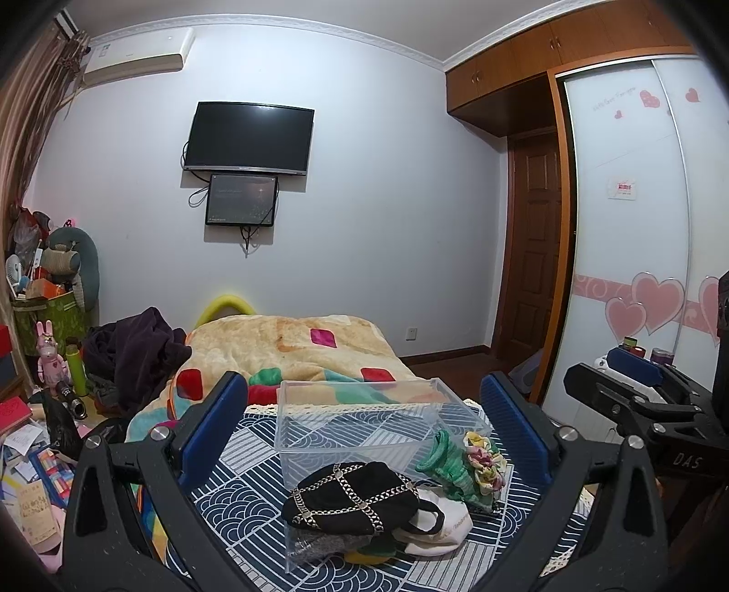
What's the depth of the surface at <356, 260> in this frame? Give it in metres.
Answer:
1.776 metres.
Give a pixel on the blue wave-patterned cloth, and its distance along the optical axis in metres.
Answer:
<237, 496>, 0.226 metres
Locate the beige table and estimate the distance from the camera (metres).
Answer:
Not found.
